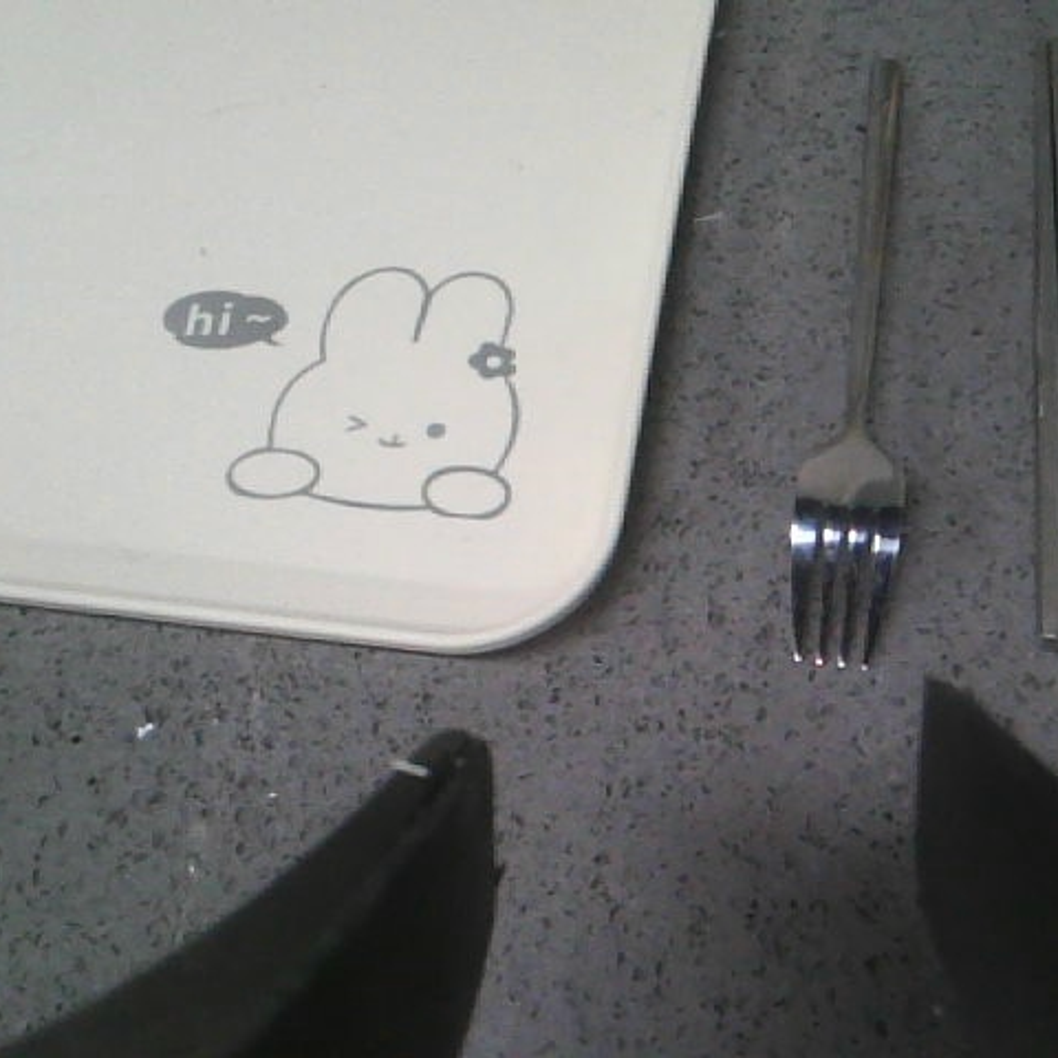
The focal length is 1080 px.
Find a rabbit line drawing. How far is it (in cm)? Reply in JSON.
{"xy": [400, 419], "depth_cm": 26.6}
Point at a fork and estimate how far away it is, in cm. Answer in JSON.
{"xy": [851, 490], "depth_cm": 24.6}
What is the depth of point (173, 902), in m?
0.217
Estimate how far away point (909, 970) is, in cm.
20.6
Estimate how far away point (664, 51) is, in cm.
32.1
